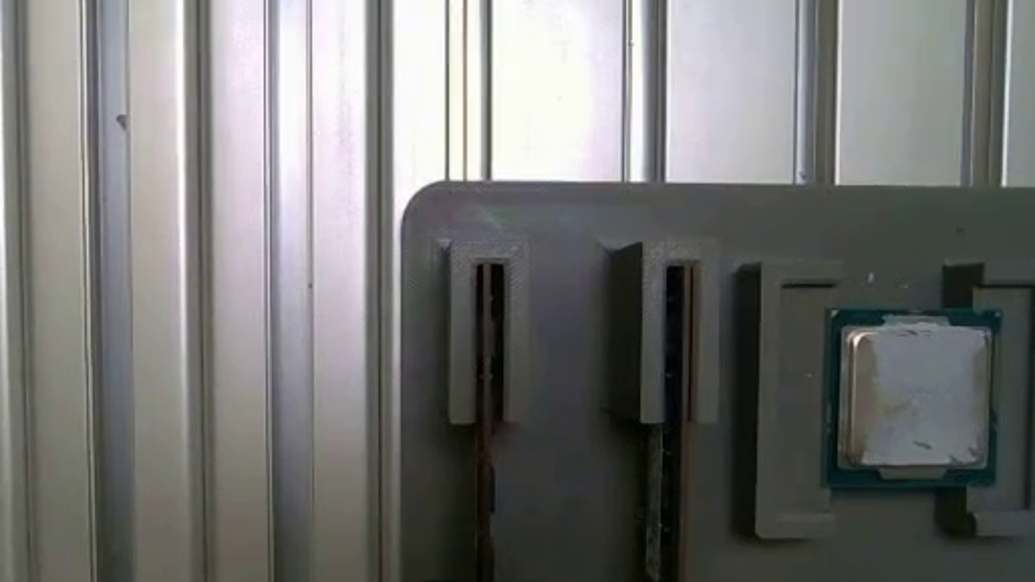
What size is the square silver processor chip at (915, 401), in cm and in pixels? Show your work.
True span ≈ 3.1 cm
Opposite edges: (913, 471), (918, 318)
Span in pixels = √((918 - 913)² + (471 - 318)²) = 153 px
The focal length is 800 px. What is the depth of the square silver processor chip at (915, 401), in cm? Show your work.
Distance from the camera = focal length · true span / span in pixels = 800 · 3.1 / 153 = 16.2 cm
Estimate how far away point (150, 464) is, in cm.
17.5
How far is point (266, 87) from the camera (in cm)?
17.3
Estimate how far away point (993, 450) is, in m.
0.164
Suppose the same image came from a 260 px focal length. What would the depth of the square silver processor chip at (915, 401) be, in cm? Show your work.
Distance from the camera = focal length · true span / span in pixels = 260 · 3.1 / 153 = 5.3 cm
